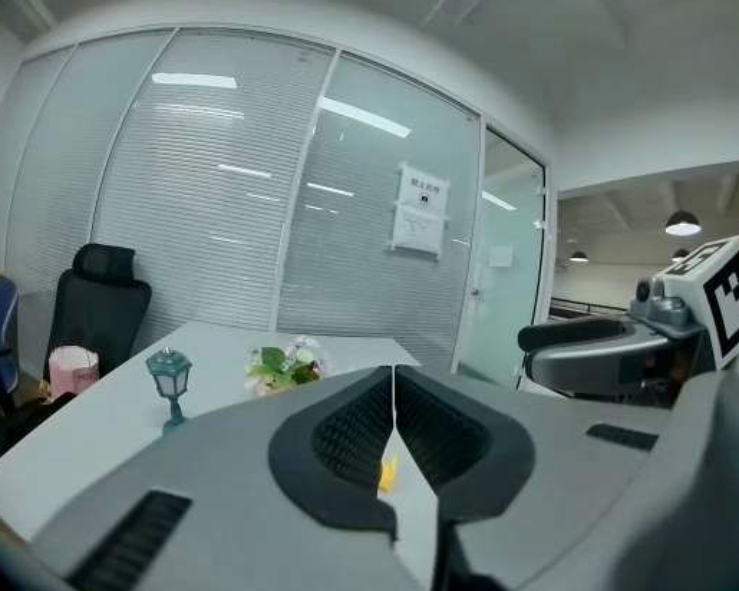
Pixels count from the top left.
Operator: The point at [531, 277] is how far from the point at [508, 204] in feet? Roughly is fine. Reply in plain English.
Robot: Approximately 2 ft.
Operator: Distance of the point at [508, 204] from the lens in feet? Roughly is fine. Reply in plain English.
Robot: Close to 5 ft.
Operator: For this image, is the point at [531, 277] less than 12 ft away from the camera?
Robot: Yep.
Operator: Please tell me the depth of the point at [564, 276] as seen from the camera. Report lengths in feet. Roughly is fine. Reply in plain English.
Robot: It's 13 ft away.
